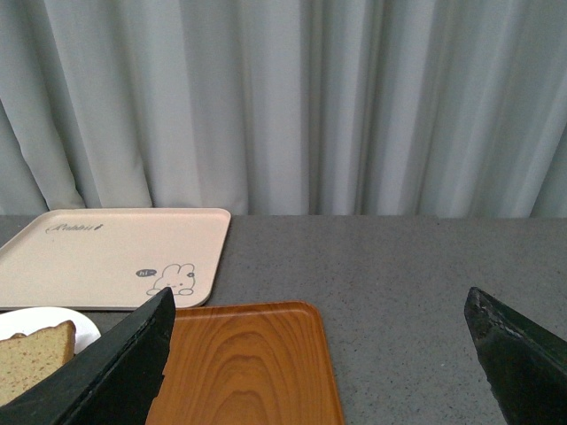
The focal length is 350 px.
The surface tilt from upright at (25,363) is 79°.
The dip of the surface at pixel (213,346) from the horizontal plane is 0°.
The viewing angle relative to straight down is 61°.
